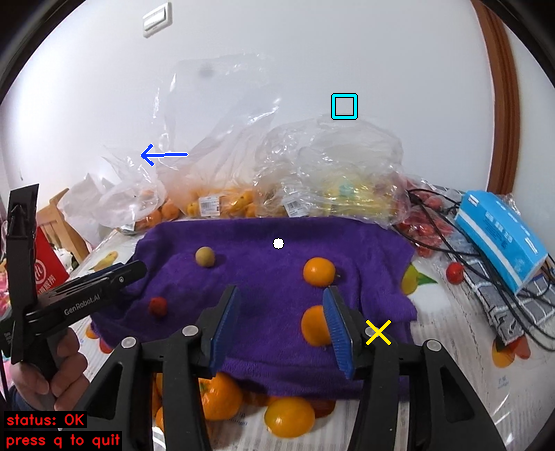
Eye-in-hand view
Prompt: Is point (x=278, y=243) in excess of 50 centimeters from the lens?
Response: no

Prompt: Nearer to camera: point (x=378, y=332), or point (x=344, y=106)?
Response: point (x=378, y=332)

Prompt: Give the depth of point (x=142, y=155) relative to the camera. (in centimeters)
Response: 31.3

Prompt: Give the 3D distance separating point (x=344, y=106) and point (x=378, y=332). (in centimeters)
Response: 40.7

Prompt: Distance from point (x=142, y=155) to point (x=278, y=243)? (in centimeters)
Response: 30.1

